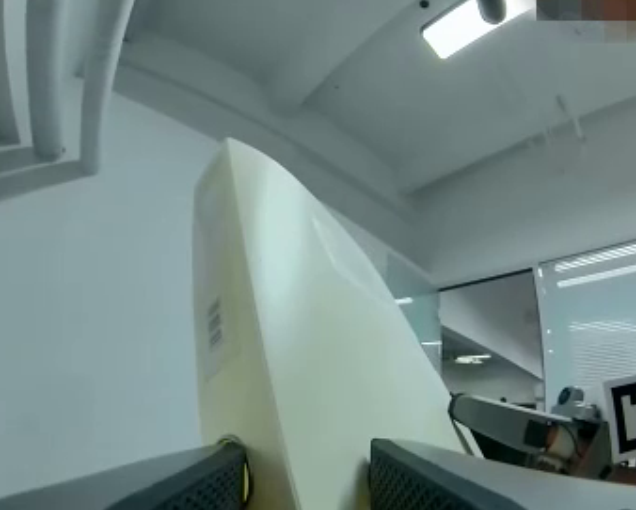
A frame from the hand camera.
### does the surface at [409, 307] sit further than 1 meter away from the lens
Yes

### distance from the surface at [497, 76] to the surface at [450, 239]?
1.61 meters

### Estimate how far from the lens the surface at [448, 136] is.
2.81 meters

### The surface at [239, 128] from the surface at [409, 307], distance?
2.08 meters

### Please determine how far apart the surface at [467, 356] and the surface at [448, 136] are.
3.45 meters

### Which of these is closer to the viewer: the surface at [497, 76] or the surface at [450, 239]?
The surface at [497, 76]

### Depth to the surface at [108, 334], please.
0.99 meters

